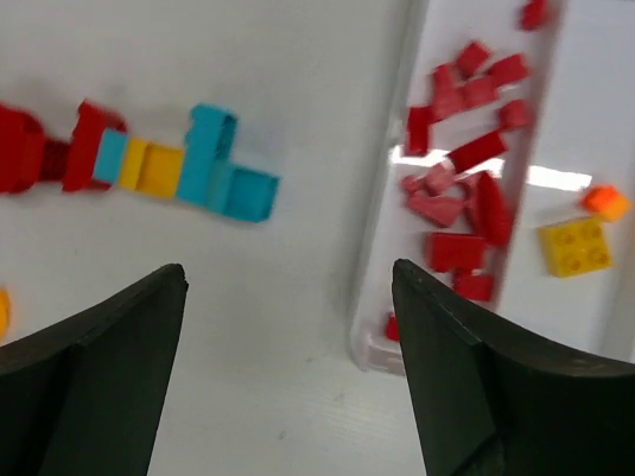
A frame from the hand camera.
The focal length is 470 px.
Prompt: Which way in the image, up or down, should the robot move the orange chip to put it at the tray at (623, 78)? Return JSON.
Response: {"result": "up"}

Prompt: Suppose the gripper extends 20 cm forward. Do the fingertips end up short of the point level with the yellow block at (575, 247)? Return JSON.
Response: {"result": false}

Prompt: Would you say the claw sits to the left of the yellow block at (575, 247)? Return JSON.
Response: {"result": true}

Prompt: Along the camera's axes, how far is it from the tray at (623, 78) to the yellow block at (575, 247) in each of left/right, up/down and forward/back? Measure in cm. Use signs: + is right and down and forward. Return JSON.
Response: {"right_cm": -4.0, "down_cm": 10.7, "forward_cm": -1.4}

